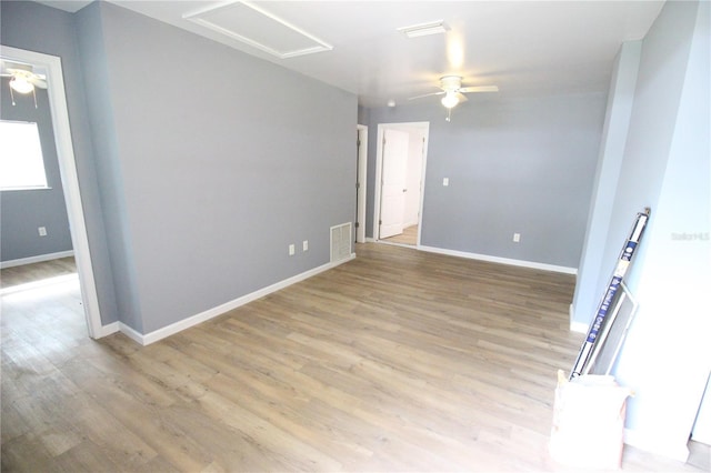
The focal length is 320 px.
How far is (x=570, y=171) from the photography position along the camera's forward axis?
438 centimetres

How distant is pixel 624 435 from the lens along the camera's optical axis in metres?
1.73

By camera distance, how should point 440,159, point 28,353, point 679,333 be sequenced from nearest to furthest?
1. point 679,333
2. point 28,353
3. point 440,159

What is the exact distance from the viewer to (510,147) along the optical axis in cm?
469

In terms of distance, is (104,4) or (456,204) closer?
(104,4)

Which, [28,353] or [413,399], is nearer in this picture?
[413,399]

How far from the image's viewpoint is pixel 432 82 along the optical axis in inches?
151

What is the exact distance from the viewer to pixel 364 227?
6223 millimetres

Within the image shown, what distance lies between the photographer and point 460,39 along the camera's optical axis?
247cm

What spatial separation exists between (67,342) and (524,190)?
214 inches

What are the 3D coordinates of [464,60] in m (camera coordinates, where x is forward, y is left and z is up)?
(2.97, -1.01, 1.63)

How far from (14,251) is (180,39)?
159 inches

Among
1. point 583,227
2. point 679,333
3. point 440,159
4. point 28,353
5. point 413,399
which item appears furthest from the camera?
point 440,159

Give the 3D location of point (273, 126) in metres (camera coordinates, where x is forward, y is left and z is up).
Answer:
(3.33, 0.85, 1.15)

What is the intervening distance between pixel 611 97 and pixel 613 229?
114 cm

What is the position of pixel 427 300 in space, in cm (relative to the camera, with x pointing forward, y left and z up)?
(355, -79, -70)

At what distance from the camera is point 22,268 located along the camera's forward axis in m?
4.19

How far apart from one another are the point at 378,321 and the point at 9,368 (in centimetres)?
276

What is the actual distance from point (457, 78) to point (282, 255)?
2.74m

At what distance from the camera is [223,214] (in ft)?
9.75

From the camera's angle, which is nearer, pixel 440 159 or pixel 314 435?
pixel 314 435

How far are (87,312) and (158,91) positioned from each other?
72.0 inches

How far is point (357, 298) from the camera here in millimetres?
3586
